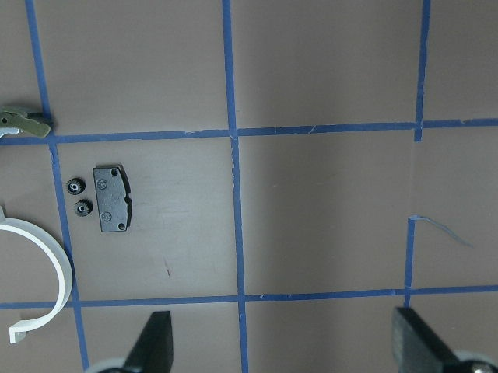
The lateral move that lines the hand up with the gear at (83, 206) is 23.9 centimeters left.
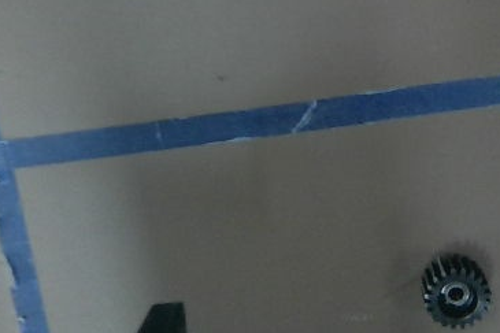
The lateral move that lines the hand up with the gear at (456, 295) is 3.1 centimeters right.
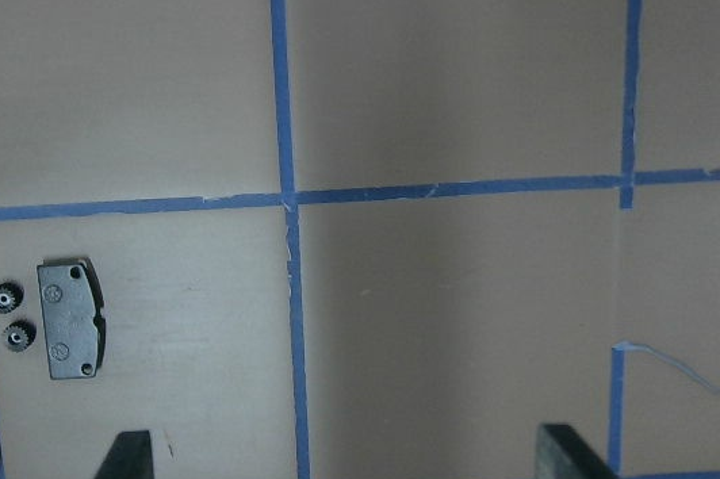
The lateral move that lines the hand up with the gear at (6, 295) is 22.4 centimeters left.
